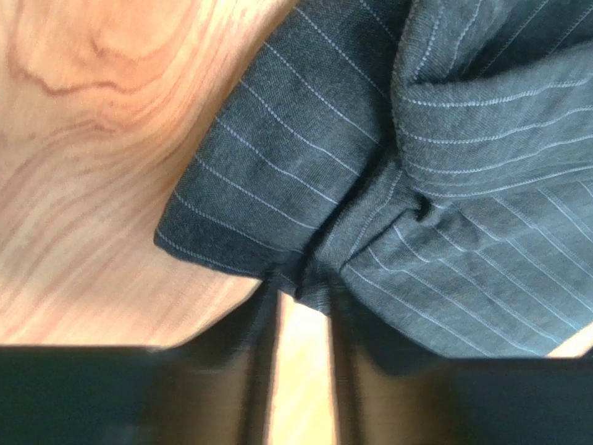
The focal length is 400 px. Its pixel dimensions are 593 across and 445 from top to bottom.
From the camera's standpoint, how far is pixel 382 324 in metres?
0.091

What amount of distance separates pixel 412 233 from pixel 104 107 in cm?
11.3

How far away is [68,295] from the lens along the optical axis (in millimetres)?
134

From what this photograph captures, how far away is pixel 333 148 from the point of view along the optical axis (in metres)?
0.128

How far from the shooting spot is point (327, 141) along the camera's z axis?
126 millimetres

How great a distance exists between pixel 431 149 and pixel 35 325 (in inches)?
5.63

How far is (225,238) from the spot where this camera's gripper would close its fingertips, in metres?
0.034

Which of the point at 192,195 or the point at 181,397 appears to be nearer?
the point at 181,397

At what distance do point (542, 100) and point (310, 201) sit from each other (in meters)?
0.084

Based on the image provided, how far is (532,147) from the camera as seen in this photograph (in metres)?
0.142

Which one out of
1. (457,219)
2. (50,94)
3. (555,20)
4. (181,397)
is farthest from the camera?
(457,219)

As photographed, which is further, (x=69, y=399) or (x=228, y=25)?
(x=228, y=25)

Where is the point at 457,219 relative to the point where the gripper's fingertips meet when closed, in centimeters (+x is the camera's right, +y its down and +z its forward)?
(6.2, -2.2, 1.0)

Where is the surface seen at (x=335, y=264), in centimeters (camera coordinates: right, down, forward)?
(1.4, 1.6, 14.8)

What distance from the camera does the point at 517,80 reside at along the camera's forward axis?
0.123 metres

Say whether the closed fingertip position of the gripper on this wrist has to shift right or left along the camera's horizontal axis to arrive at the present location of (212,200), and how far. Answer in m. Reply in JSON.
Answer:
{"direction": "left", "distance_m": 0.029}

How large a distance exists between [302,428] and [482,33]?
207 mm

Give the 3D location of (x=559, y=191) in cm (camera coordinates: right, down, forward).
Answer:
(11.5, -1.3, 17.1)

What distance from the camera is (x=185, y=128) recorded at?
4.70 inches

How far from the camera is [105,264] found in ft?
0.435

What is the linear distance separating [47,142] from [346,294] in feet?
0.317

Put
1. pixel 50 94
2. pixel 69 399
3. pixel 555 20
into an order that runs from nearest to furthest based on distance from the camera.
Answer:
pixel 69 399, pixel 50 94, pixel 555 20

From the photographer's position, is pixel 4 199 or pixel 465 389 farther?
pixel 4 199

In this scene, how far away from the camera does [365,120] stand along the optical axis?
0.416 feet

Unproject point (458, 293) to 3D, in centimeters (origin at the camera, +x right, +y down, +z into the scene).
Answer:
(7.4, 3.2, 18.1)

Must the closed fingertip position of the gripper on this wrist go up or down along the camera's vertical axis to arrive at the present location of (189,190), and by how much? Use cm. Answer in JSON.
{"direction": "up", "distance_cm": 3.0}

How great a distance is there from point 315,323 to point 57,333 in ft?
0.332
